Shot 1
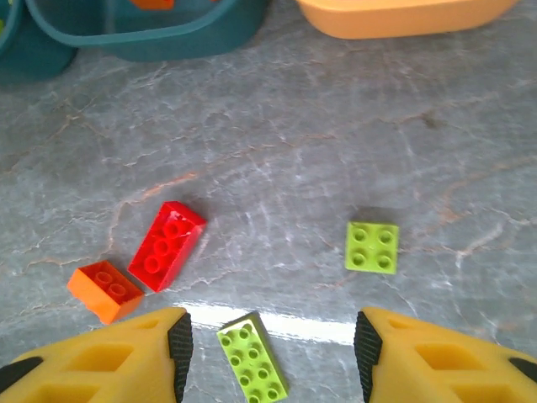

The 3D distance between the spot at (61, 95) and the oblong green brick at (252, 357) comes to 278 mm.
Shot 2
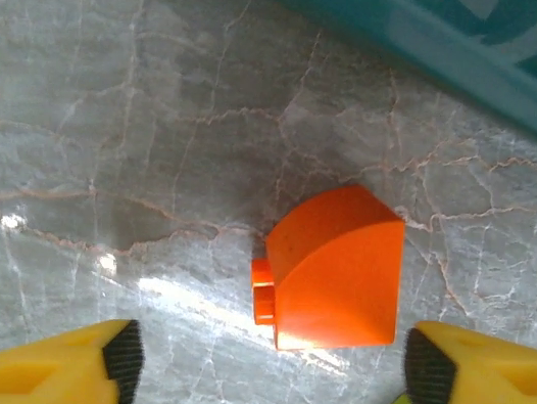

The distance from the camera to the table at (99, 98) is 105 mm.
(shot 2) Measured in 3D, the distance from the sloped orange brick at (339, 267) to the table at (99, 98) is 75 mm.
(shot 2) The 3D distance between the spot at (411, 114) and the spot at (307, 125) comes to 30 mm.
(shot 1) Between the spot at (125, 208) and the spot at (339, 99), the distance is 196 mm.
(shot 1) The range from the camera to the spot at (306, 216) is 242 mm.
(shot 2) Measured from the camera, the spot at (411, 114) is 112 mm away.
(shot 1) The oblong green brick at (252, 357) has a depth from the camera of 246 mm.
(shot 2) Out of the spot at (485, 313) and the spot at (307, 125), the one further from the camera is the spot at (485, 313).
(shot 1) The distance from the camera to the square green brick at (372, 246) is 213 mm.
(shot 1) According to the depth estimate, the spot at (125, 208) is 281 mm from the camera.
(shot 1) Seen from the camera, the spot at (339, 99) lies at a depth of 233 mm.
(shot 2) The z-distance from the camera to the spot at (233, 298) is 125 mm.
